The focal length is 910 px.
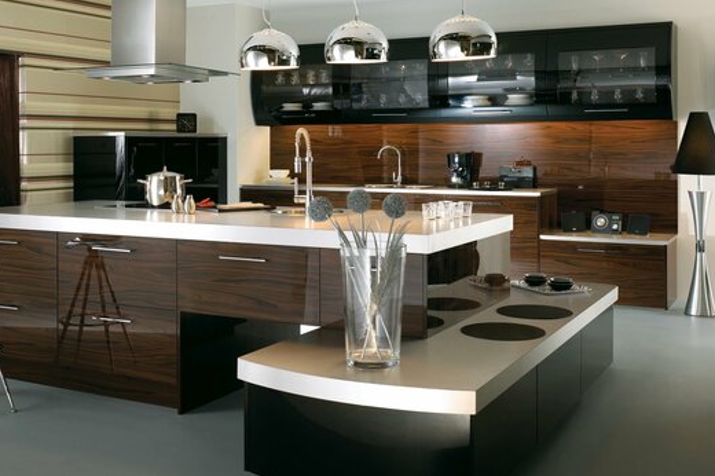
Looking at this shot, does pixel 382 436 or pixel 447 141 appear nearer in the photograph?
pixel 382 436

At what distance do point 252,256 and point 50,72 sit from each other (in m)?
4.52

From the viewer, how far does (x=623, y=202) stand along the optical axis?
8143mm

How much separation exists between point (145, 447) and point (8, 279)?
5.34 ft

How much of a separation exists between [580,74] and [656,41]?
0.67 meters

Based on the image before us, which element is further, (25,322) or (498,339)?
(25,322)

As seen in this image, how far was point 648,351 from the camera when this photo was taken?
6.05 meters

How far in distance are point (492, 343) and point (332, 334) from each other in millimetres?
721

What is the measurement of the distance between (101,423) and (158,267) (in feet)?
2.69

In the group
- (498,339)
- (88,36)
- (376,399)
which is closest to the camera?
(376,399)

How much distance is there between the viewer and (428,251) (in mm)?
3930

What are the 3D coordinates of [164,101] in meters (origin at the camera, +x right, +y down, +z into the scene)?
(-1.98, -1.40, 9.36)

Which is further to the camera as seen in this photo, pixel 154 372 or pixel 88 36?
pixel 88 36

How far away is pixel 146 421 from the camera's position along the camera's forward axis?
4524 millimetres

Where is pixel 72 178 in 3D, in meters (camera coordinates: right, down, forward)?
(-2.61, -0.55, 8.36)

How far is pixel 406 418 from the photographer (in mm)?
3262

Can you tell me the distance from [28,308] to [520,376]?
2.90 meters

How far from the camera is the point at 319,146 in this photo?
9547mm

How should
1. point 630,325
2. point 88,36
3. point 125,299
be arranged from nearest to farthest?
1. point 125,299
2. point 630,325
3. point 88,36

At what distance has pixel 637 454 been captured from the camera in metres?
4.00

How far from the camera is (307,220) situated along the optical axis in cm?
463

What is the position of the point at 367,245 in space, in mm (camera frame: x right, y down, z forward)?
(45, 33, 3992)

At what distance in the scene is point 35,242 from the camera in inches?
199
